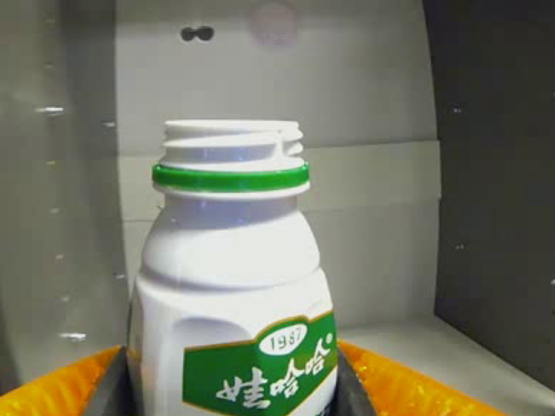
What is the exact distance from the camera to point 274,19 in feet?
1.570

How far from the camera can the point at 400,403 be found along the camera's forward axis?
0.106 m

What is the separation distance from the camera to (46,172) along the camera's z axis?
255mm

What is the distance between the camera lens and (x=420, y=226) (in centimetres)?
54.5

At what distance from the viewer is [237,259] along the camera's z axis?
102 millimetres

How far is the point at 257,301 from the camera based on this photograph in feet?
0.332

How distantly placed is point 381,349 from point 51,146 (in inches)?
16.24

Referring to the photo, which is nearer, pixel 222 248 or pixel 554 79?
pixel 222 248

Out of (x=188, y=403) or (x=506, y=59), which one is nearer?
(x=188, y=403)

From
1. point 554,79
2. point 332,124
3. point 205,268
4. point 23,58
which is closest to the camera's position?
point 205,268

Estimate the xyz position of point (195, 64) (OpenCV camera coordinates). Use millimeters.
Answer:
(-88, -176, 470)

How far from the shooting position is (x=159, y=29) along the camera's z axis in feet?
1.499

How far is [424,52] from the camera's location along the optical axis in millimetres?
516

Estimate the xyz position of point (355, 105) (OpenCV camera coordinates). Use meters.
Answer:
(0.091, -0.130, 0.509)

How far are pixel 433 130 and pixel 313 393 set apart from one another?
1.581 ft

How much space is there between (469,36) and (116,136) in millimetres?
395

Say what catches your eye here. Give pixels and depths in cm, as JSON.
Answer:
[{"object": "cabinet", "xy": [515, 81], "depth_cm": 36.2}, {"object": "bottle", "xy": [237, 327], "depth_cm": 9.9}]

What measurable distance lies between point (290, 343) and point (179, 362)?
0.026 meters
